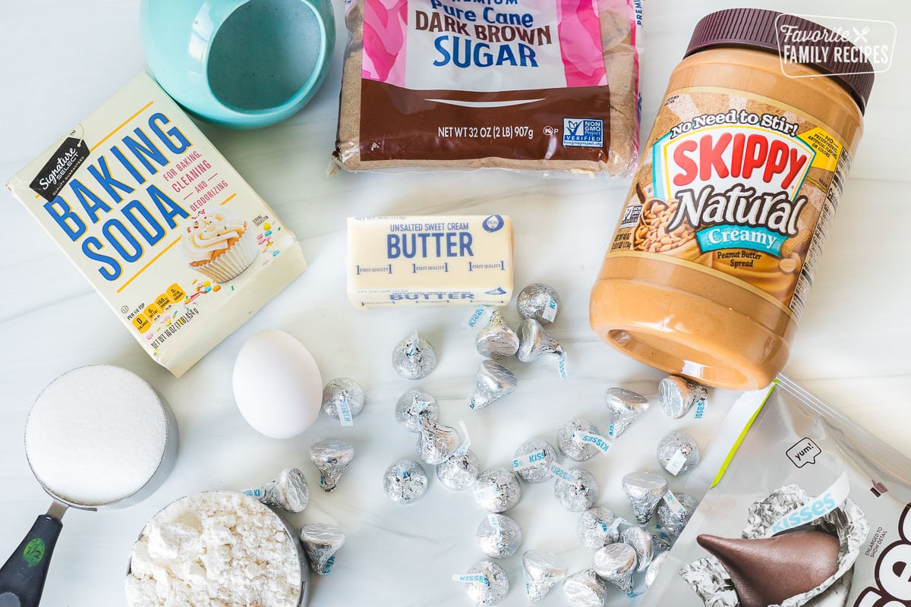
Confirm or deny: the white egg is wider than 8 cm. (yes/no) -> no
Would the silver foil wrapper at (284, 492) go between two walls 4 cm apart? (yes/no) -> yes
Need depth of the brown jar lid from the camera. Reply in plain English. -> In camera coordinates, the brown jar lid has a depth of 43.8 cm.
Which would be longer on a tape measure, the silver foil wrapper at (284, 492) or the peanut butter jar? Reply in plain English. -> Between the silver foil wrapper at (284, 492) and the peanut butter jar, the physically larger object is the peanut butter jar.
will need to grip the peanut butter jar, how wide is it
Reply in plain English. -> From the image, the width of the peanut butter jar is estimated at 9.0 cm.
